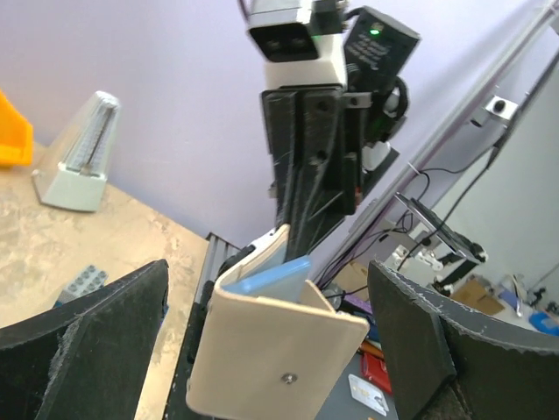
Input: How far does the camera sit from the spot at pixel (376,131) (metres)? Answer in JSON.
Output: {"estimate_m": 0.362}
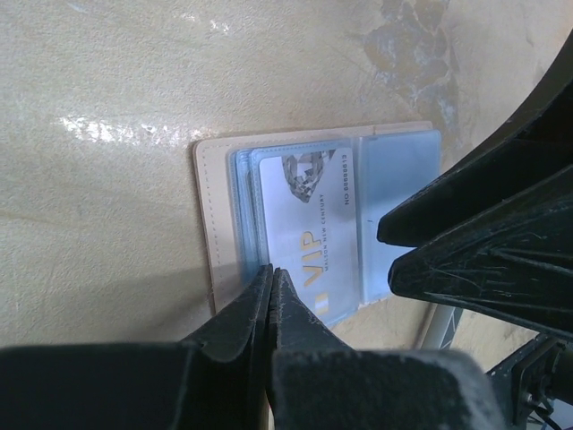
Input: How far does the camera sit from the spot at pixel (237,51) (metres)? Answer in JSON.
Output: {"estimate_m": 0.143}
